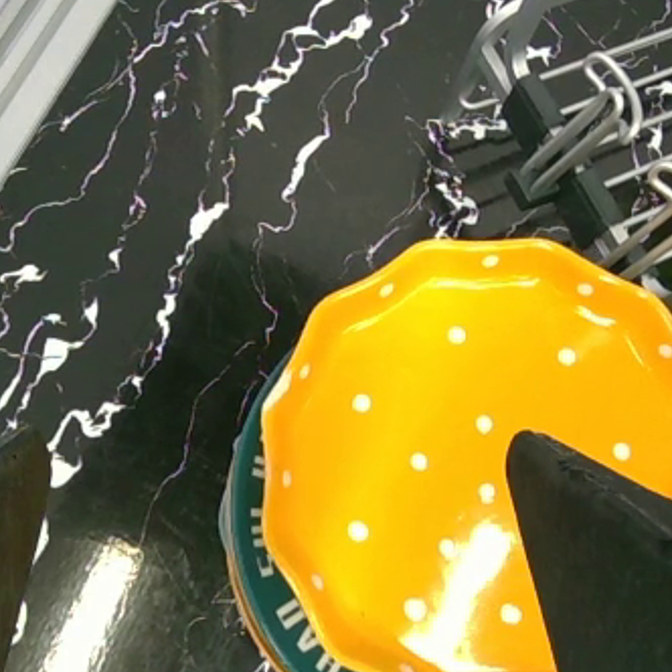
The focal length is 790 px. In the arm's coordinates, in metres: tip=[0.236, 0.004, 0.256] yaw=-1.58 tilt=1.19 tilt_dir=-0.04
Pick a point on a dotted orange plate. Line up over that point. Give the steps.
Dotted orange plate: pixel (474, 345)
Going straight down, the gripper lands at: (261, 540)
Offset right in the image ≈ 0.089 m
Offset up in the image ≈ 0.083 m
Image right, in the arm's axes = (cos(yaw), sin(yaw)) = (cos(-1.58), sin(-1.58)) = (-0.009, -1.000)
Image up, in the arm's axes = (-sin(yaw), cos(yaw)) = (1.000, -0.009)
Move = offset right × image right + offset up × image up = 0.089 × (-0.009, -1.000) + 0.083 × (1.000, -0.009) = (0.082, -0.090) m
New position = tip + move = (0.236, 0.004) + (0.082, -0.090) = (0.318, -0.086) m
Length of the move = √(0.082² + (-0.090)²) = 0.122 m
Already lined up (within 0.02 m)? 0.122 ≥ 0.02, so no
